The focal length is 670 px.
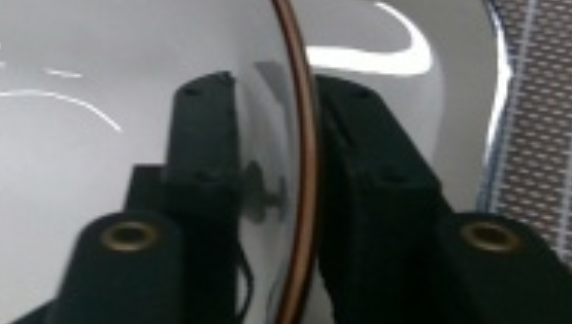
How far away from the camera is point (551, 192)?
0.137 m

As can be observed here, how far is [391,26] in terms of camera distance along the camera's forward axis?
0.145 metres

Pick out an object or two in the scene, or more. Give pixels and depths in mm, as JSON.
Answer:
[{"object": "square white plate", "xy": [422, 26], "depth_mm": 143}]

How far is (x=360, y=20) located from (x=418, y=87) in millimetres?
19

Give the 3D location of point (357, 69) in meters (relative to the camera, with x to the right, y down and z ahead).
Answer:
(0.015, -0.020, 0.144)

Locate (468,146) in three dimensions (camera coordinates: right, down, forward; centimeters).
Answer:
(3.4, -0.3, 13.2)

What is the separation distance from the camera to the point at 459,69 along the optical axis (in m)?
0.137

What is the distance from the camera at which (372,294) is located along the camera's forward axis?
0.072 meters

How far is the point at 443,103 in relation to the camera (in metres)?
0.140

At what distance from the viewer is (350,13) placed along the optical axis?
0.479 ft

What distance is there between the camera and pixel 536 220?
136 millimetres

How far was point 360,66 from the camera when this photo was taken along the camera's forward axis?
0.144 m
